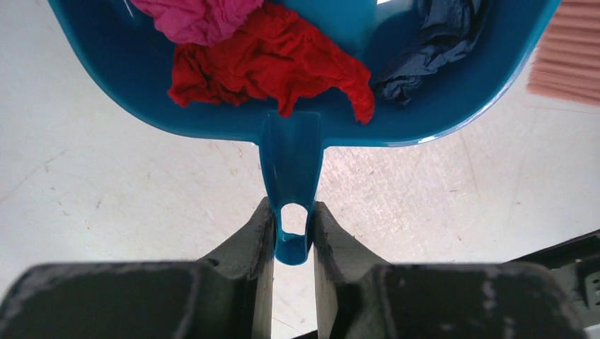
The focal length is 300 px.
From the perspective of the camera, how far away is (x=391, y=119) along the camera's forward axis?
3.73 inches

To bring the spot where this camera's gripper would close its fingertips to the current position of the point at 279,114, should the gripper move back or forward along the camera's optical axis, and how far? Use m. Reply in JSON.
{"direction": "back", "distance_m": 0.056}

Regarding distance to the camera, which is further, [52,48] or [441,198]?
[441,198]

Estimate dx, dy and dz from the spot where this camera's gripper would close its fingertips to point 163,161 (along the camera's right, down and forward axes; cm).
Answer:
(-11.1, -2.5, 9.7)

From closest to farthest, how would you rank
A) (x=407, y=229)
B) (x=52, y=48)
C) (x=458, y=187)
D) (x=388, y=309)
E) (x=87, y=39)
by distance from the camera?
(x=388, y=309) < (x=87, y=39) < (x=52, y=48) < (x=458, y=187) < (x=407, y=229)

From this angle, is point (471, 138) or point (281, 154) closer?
point (281, 154)

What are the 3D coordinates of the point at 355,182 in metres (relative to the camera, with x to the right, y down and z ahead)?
(0.046, 0.010, 0.258)

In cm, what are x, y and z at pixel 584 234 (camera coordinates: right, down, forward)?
(27.2, 6.1, 29.0)

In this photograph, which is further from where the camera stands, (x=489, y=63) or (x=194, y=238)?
(x=194, y=238)

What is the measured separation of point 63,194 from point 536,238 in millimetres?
439

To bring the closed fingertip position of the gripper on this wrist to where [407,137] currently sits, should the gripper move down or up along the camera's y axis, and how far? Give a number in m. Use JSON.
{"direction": "up", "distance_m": 0.028}

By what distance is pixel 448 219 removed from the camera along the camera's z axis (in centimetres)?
27.9

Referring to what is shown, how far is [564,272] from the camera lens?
31.0 centimetres

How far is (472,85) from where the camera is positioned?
8.5cm

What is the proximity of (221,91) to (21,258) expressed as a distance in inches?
13.69

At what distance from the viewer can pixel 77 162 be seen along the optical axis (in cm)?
24.7

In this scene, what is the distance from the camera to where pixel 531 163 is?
0.25 meters

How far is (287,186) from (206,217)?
19.1cm

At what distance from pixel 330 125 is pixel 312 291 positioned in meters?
0.27

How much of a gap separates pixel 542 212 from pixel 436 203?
102mm

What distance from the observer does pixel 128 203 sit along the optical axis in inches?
10.53

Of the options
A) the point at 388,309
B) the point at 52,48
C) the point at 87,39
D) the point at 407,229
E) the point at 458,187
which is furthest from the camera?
the point at 407,229

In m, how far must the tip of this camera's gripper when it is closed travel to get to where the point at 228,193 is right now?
0.13

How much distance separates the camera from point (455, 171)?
0.25 meters

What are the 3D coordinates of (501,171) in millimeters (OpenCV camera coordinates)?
(168, 0, 254)

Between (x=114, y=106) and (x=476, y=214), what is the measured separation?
0.32 metres

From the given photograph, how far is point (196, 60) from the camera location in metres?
0.09
